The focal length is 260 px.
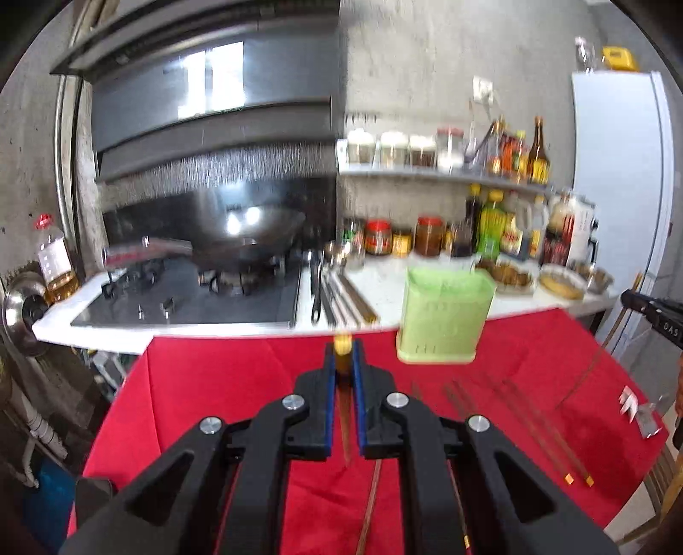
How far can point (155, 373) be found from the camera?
364 mm

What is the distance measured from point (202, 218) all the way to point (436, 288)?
756mm

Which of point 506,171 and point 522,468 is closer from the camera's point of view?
point 522,468

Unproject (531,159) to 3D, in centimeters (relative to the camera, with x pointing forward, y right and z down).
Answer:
(66.6, 67.3, -45.5)

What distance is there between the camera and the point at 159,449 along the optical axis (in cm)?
23.7

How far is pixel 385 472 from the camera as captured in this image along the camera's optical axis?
0.246 metres

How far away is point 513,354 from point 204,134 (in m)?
0.973

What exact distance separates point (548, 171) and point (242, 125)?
1.039 m

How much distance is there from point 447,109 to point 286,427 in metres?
0.951

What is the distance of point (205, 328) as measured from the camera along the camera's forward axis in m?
0.484

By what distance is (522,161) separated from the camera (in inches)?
26.22

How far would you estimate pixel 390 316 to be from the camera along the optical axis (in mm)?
545

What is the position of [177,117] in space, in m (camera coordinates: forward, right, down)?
(0.563, -0.499, -0.521)

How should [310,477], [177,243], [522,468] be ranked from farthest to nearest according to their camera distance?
[177,243]
[310,477]
[522,468]

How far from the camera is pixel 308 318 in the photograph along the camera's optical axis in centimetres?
53.7

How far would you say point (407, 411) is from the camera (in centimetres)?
7.2

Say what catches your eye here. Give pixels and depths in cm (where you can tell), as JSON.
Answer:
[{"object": "brown chopstick", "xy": [344, 372], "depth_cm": 11.2}, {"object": "wok", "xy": [248, 239]}, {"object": "red cloth", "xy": [214, 384], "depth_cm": 36.1}, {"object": "green utensil holder", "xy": [444, 318], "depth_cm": 37.3}]

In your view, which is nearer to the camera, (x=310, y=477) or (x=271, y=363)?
(x=310, y=477)
